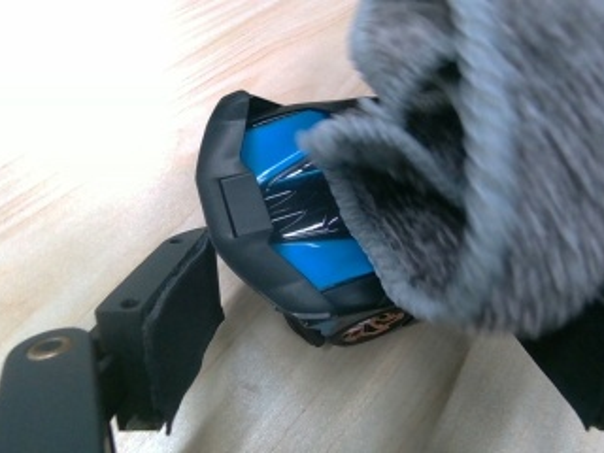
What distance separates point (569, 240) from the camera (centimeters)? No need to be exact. I'd say 6 cm.
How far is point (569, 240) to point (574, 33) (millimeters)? That's roughly 32 mm.
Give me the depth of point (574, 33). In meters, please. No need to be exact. Roughly 0.06 m from the viewpoint.
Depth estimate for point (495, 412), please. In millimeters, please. 101 mm from the camera.
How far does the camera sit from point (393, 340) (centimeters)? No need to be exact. Its depth is about 11 cm.
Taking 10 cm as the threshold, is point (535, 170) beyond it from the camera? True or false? false
